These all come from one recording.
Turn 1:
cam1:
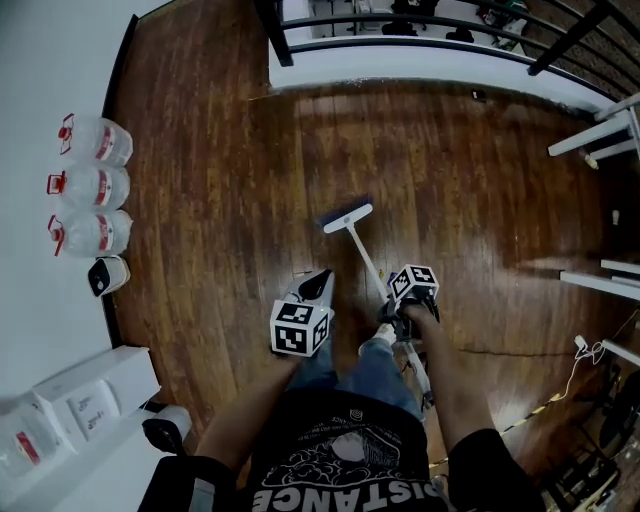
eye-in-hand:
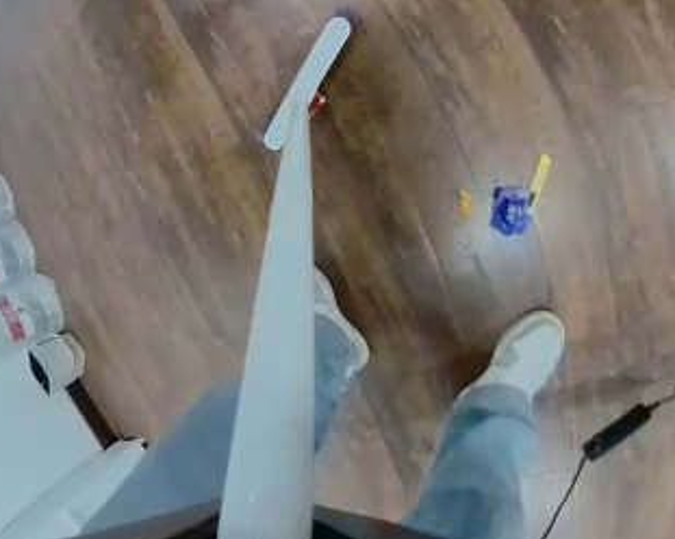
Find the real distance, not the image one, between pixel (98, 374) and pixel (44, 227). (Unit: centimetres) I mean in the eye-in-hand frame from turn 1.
66.4 cm
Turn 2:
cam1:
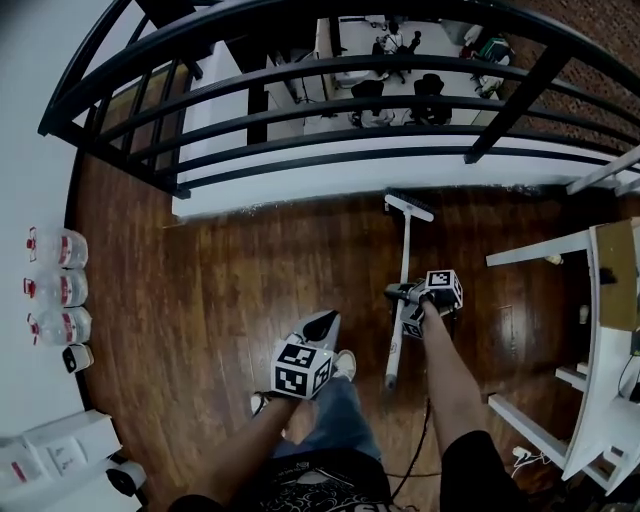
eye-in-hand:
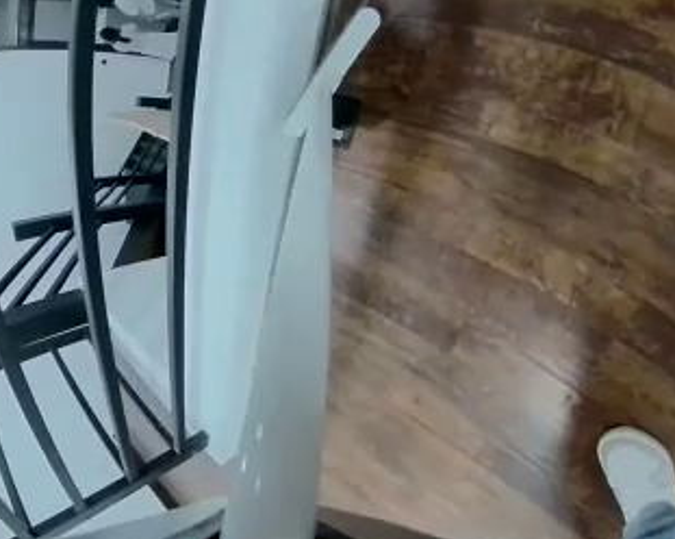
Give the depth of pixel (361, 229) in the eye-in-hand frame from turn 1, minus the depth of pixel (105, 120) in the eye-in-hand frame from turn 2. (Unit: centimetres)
-332.0 cm
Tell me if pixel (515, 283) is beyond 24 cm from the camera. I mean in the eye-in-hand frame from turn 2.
yep
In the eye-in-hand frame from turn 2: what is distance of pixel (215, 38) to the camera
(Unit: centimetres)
57.4 cm
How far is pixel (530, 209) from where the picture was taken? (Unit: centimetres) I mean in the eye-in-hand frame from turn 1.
50.8 cm
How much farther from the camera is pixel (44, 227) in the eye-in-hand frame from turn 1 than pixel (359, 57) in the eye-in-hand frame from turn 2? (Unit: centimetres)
40.0 cm
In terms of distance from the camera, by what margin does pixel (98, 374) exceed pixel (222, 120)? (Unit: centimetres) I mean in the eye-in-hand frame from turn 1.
48.4 cm
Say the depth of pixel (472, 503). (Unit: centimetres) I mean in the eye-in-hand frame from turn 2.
57.9 cm
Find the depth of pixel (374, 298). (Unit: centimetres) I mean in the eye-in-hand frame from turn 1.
63.3 cm
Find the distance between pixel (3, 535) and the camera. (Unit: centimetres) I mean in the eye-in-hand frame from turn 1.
59.2 cm
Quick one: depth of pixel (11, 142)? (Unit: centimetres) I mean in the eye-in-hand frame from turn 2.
296.7 cm
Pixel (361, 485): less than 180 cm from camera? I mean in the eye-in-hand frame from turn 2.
yep
